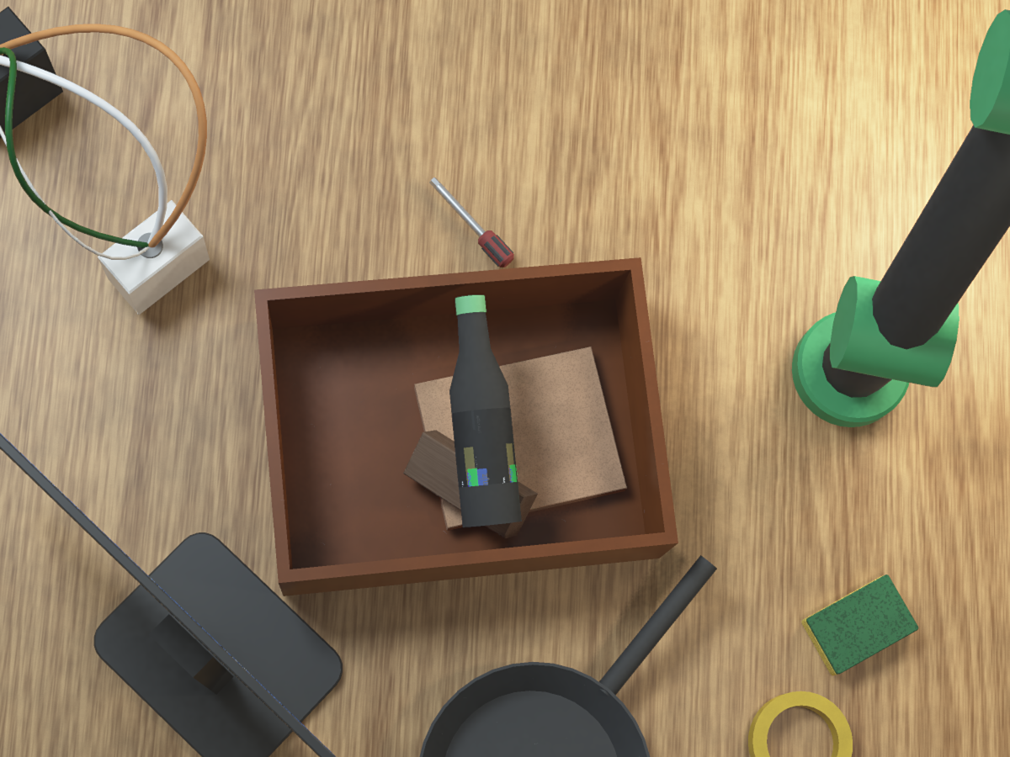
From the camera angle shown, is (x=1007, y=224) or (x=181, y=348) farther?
(x=181, y=348)

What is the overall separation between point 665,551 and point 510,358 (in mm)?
273

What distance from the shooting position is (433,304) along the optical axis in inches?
76.01

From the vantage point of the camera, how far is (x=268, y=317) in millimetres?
1855

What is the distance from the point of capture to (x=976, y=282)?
2.038 metres

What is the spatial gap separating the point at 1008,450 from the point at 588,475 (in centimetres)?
47.0

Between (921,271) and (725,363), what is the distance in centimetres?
35.7

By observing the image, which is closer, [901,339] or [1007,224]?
[1007,224]

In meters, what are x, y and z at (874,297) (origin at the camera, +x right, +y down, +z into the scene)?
(0.362, -0.080, 1.780)

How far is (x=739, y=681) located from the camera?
1.916 m

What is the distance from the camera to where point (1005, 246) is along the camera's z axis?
6.726 ft

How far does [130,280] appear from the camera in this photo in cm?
187.2

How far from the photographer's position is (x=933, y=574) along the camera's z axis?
6.425 feet

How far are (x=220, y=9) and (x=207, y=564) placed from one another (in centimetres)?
62.7

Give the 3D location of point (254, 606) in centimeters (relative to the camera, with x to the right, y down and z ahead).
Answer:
(-26.0, 23.6, 188.4)

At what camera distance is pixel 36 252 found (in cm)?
196.1
